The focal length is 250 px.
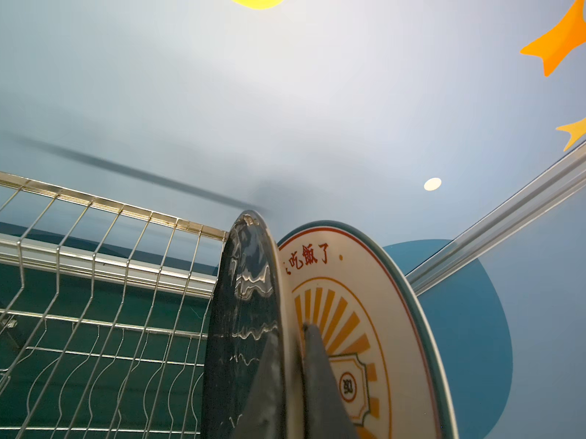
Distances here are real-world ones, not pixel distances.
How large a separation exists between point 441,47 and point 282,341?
0.322 meters

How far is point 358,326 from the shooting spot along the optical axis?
0.158 meters

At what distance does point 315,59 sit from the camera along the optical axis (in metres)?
0.262

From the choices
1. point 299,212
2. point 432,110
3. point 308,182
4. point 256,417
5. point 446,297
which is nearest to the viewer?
point 256,417

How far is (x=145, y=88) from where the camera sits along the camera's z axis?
0.886 feet

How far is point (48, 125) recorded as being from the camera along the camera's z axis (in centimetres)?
29.1

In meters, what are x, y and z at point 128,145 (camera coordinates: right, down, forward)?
(-0.221, -0.093, 0.316)

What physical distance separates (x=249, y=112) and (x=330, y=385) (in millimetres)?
289

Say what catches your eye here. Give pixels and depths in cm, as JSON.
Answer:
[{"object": "black plate", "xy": [243, 323], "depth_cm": 15.9}]

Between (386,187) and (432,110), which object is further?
(386,187)

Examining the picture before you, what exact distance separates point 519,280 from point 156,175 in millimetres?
611

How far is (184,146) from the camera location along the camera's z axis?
12.75 inches

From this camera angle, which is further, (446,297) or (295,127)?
(446,297)

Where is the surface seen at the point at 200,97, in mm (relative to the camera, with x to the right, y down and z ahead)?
(-109, -136, 281)

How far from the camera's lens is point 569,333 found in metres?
0.375

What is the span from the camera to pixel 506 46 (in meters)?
0.268

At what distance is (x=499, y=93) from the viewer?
30.6cm

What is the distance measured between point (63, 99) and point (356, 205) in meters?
0.422
